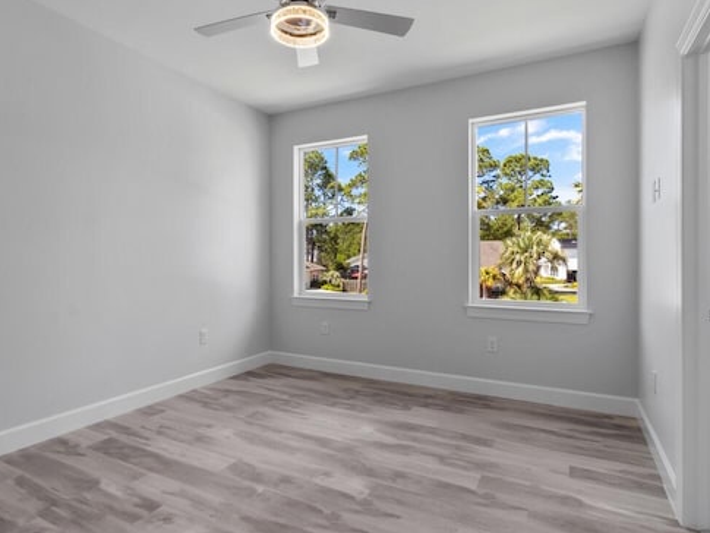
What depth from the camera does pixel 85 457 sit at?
245cm

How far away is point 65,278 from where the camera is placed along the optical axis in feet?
9.23

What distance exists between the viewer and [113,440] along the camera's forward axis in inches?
107

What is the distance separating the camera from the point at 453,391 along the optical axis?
3.92m

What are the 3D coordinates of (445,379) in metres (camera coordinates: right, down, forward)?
(0.76, 0.97, 3.99)

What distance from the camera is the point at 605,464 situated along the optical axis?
2.58m

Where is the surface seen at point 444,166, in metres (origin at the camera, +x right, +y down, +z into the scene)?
(0.75, -0.86, 4.01)

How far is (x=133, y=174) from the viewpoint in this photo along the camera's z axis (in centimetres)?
330

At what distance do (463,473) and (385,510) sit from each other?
57 centimetres

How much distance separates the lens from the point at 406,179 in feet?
13.6

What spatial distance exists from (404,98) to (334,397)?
2670mm

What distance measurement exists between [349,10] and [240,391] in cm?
293

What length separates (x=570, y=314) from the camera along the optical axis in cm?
360

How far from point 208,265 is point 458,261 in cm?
219

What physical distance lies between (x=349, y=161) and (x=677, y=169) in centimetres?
291

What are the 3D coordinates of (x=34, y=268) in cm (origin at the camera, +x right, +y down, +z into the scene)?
(-196, 1, 263)

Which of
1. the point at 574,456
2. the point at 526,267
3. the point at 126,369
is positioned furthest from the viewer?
the point at 526,267

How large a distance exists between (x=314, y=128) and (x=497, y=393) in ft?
9.76

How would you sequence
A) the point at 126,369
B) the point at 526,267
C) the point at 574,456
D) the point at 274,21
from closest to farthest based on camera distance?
the point at 274,21 < the point at 574,456 < the point at 126,369 < the point at 526,267

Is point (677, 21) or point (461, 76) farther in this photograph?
point (461, 76)

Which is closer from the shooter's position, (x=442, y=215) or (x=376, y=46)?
(x=376, y=46)

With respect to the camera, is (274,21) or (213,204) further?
(213,204)

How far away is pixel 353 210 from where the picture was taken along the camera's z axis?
451cm
